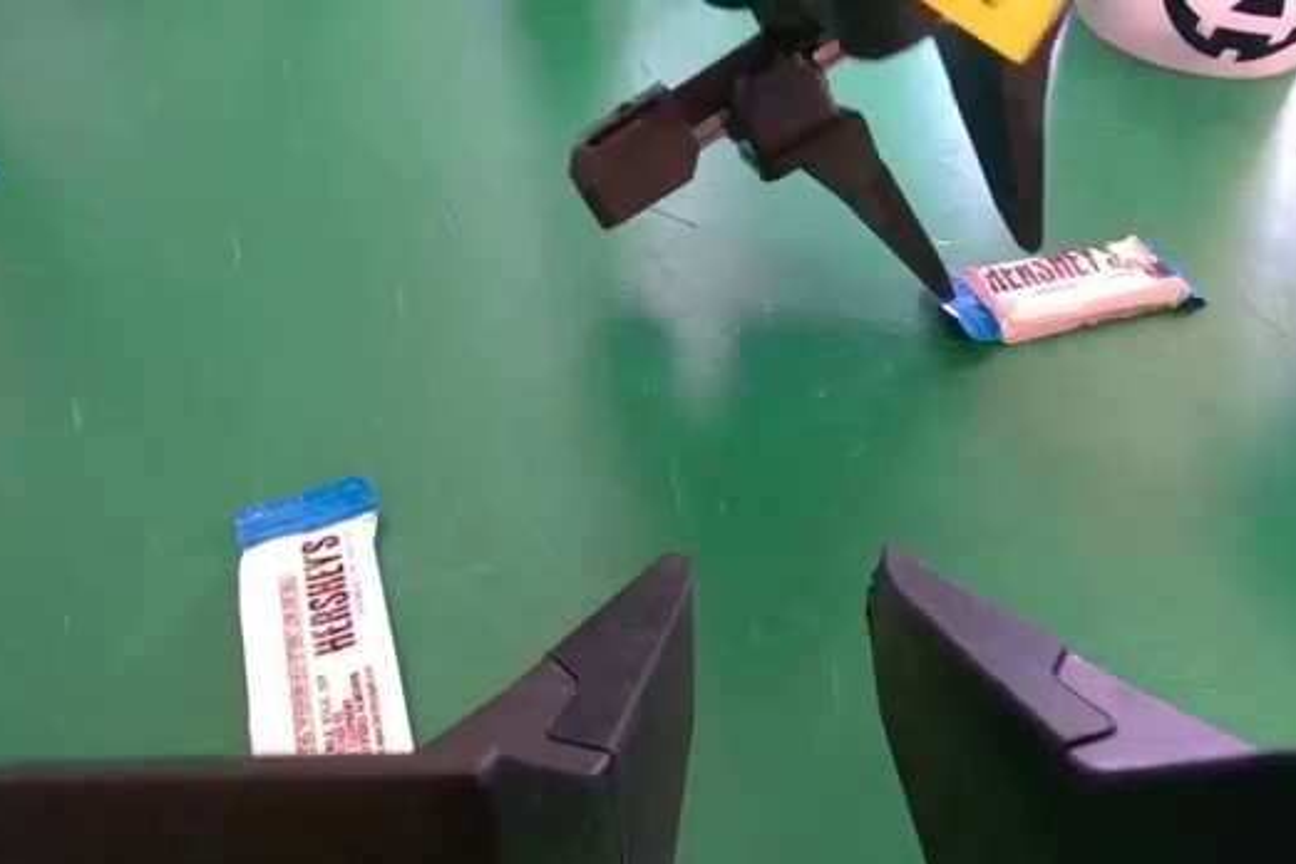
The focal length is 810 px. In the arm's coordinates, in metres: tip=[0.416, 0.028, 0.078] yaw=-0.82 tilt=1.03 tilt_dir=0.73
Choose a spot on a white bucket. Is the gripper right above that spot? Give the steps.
White bucket: at (1222, 38)
Where the gripper would land: (753, 772)
Error right in the picture ≈ 0.212 m
Error up in the picture ≈ 0.304 m
Picture right, in the arm's axes = (cos(yaw), sin(yaw)) = (cos(-0.82), sin(-0.82)) = (0.682, -0.731)
Picture up, in the arm's axes = (-sin(yaw), cos(yaw)) = (0.731, 0.682)
Move = error right × picture right + error up × picture up = 0.212 × (0.682, -0.731) + 0.304 × (0.731, 0.682) = (0.367, 0.052) m
Goal = tip + move = (0.416, 0.028) + (0.367, 0.052) = (0.783, 0.080) m
Length of the move = √(0.367² + 0.052²) = 0.371 m
Lined up (within 0.02 m)? 0.371 ≥ 0.02, so no
